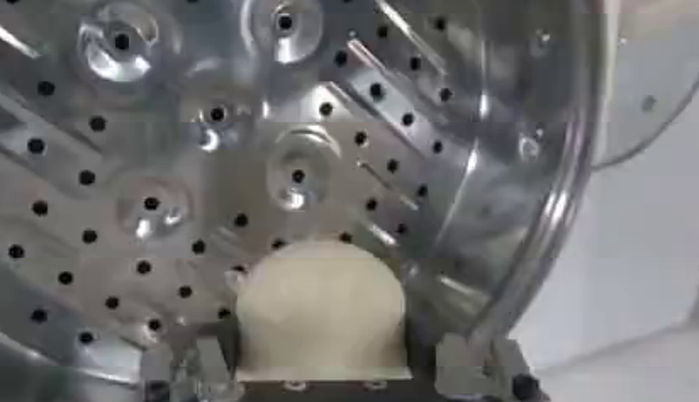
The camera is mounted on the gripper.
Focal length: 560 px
Camera distance of the perforated tray at (156, 133)? In inches, please. It's roughly 9.4 inches from the lens.
Camera distance of pixel (100, 304)? In inches, please. That's 9.9 inches.
Pixel (106, 78): more than 13 inches from the lens or not? No.
need distance the perforated tray at (156, 133) to pixel (693, 312)
In inches, please. My estimate is 26.6 inches.
